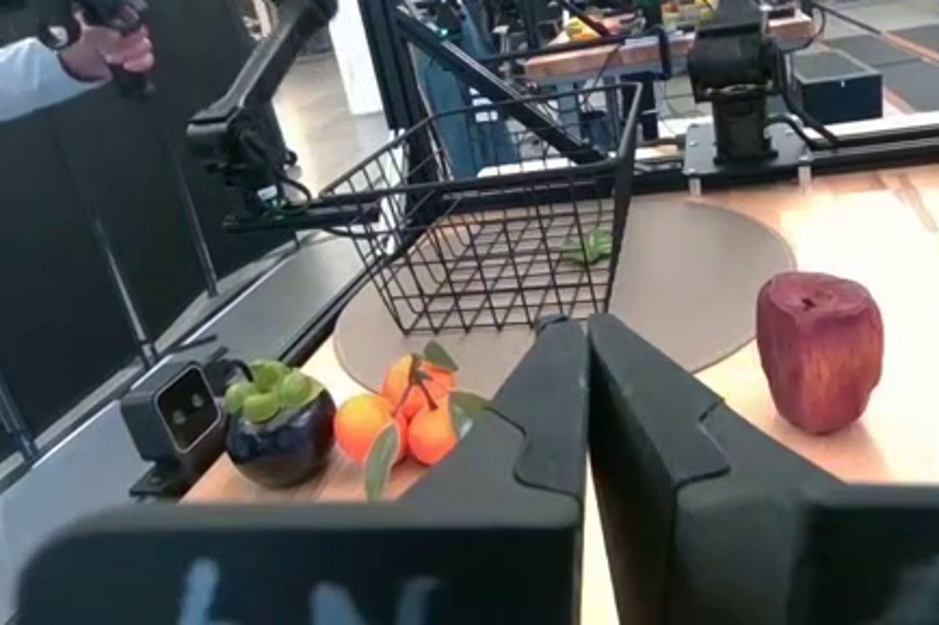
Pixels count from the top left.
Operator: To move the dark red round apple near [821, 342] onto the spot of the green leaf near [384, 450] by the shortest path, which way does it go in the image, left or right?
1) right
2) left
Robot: 2
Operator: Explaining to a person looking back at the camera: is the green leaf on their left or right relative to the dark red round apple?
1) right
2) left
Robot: 1
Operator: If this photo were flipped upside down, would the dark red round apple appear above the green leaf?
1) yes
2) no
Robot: 2
